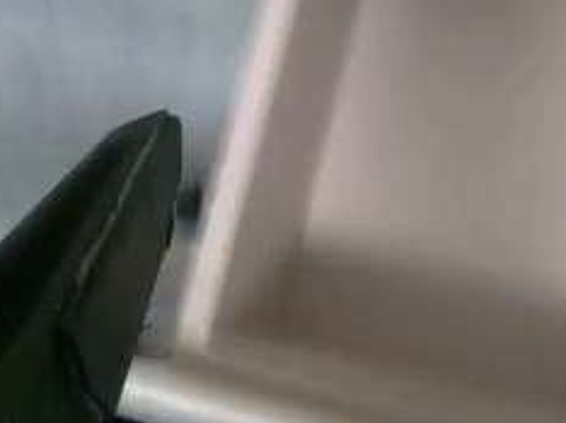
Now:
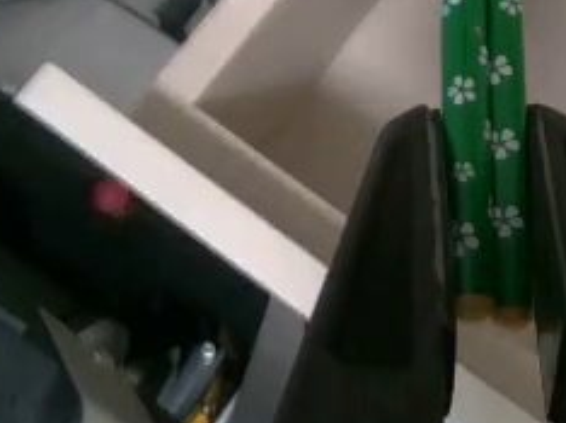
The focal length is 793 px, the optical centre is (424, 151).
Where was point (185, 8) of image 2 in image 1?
[198, 183]
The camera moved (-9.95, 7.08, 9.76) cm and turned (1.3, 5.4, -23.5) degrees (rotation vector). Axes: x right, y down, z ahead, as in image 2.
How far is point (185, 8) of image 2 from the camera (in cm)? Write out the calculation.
Same point in image 1: (198, 183)
Lens distortion: small
Without the rotation = (198, 183) rotated by (-1.3, -5.4, 23.5) degrees = (119, 91)
Disparity in y = 91 − 8 = 83 px
Pixels from centre = 91 − 151 = -60 px
Depth = (focal length × move down − pixels from centre × move ahead) ÷ disparity = (793 × 7.08 − (-60) × 9.76) ÷ 83 = (5614.44 − (-585.6)) ÷ 83 = 6200.04 ÷ 83 = 74.7 cm
